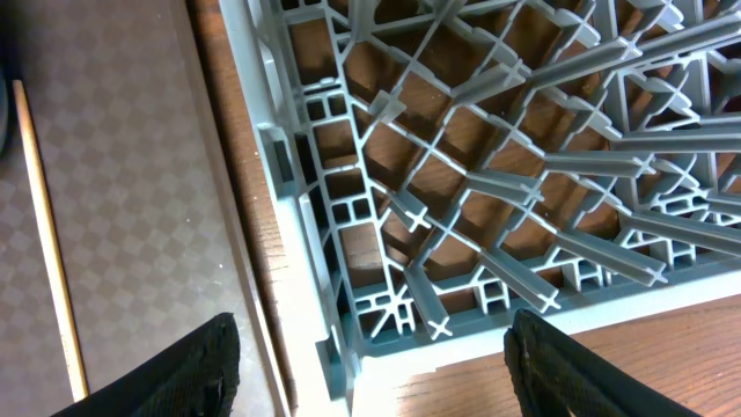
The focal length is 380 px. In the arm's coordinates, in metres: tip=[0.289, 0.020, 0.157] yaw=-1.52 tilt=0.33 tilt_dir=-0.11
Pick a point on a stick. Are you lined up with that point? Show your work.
Stick: pixel (42, 207)
Going straight down, the gripper lands at: (355, 233)
Error right in the picture: about -0.207 m
Error up in the picture: about 0.018 m
Picture right, in the arm's axes = (cos(yaw), sin(yaw)) = (cos(-1.52), sin(-1.52)) = (0.051, -0.999)
Picture up, in the arm's axes = (-sin(yaw), cos(yaw)) = (0.999, 0.051)
Move = error right * picture right + error up * picture up = -0.207 * (0.051, -0.999) + 0.018 * (0.999, 0.051) = (0.007, 0.208) m
Goal = tip + move = (0.289, 0.020) + (0.007, 0.208) = (0.296, 0.228) m
Distance to move = sqrt(0.007^2 + 0.208^2) = 0.208 m
Lined up (within 0.02 m)? 0.208 >= 0.02, so no
